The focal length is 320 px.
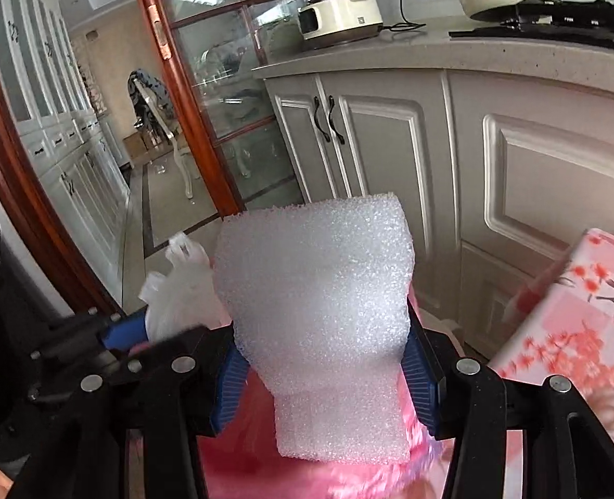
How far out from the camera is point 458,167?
0.482 m

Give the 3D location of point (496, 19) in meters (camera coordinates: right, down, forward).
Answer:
(0.410, -0.498, 0.475)

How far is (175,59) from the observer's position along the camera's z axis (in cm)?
91.7

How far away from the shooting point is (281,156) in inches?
53.15

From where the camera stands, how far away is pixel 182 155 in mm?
2268

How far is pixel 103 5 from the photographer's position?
276.9 centimetres

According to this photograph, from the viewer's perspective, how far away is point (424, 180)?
1.906ft

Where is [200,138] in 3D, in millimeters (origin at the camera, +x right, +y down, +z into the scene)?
(-399, -401, 1088)

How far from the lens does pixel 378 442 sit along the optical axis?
10.5 centimetres

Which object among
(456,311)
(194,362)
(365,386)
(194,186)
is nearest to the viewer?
(194,362)

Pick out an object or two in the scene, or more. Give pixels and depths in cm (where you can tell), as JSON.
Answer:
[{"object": "bag", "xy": [177, 293], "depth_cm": 19.1}, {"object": "wood-framed glass door", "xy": [198, 90]}]

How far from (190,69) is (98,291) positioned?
3.167 ft

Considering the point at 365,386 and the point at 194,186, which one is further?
the point at 194,186

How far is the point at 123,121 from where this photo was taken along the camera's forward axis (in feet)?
13.970

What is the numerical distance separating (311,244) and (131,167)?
4923 millimetres

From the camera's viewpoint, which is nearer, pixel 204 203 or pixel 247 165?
pixel 247 165

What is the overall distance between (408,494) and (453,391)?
0.161m

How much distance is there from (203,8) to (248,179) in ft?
2.439
